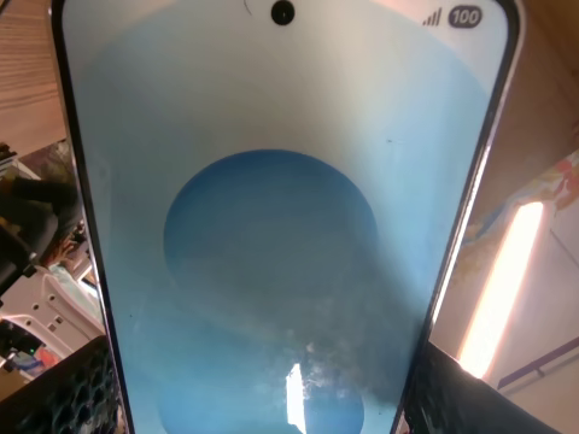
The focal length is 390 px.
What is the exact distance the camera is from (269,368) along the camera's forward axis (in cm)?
9.1

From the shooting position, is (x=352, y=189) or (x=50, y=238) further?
(x=50, y=238)

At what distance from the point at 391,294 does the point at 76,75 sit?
0.07 meters

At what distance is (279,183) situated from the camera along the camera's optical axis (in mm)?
71

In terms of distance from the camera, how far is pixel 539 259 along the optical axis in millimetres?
2517

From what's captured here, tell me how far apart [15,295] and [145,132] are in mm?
459

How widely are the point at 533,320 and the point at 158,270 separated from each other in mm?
2958

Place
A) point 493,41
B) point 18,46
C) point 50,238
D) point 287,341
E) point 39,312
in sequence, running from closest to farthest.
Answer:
point 493,41 → point 287,341 → point 18,46 → point 39,312 → point 50,238

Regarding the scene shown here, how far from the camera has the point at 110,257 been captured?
76 mm

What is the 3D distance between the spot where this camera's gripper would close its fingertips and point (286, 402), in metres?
0.01

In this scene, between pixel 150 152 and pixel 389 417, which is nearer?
pixel 150 152

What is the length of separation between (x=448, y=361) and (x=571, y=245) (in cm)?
287.6

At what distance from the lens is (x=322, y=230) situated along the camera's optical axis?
7.5 centimetres

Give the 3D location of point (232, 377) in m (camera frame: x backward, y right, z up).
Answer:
(-0.092, -0.014, -0.038)

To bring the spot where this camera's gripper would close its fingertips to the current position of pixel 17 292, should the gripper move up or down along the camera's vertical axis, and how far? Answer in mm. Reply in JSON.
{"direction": "down", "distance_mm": 51}

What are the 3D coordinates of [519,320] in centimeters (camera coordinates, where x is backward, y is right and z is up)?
(-256.6, 145.4, -65.6)

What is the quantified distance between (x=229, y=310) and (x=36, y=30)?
0.44 meters

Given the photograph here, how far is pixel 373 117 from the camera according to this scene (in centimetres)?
6.6

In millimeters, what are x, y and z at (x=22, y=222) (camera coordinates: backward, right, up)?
(-459, -331, -7)

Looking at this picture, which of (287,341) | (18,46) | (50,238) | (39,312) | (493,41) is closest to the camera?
(493,41)

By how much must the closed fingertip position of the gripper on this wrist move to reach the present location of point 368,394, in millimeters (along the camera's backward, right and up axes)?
(0, 26, -9)

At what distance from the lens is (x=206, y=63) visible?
0.06 m

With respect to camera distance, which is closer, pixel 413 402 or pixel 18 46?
pixel 413 402

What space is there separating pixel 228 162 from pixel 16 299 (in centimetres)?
46.5

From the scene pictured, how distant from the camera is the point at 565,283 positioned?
2437 mm

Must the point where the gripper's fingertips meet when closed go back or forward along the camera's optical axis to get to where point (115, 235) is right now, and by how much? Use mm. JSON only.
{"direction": "back", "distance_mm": 21}

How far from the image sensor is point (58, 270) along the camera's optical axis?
1.480ft
